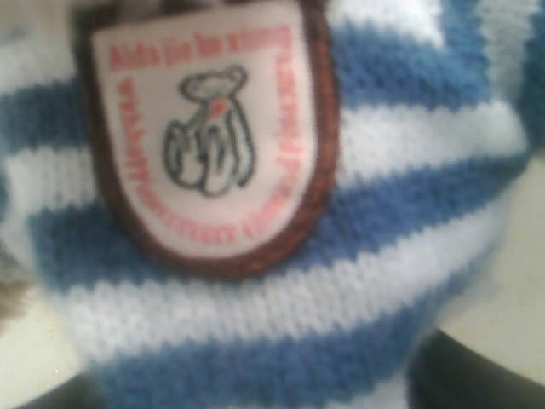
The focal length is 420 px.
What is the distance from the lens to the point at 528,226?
210mm

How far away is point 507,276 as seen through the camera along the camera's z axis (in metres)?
0.21

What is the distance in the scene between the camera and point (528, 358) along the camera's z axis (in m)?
0.21

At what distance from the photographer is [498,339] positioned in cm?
21.8

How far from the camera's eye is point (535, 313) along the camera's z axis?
210mm

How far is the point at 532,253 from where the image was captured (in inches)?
8.25

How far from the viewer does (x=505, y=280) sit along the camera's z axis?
0.704ft

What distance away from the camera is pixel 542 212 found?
0.21 meters
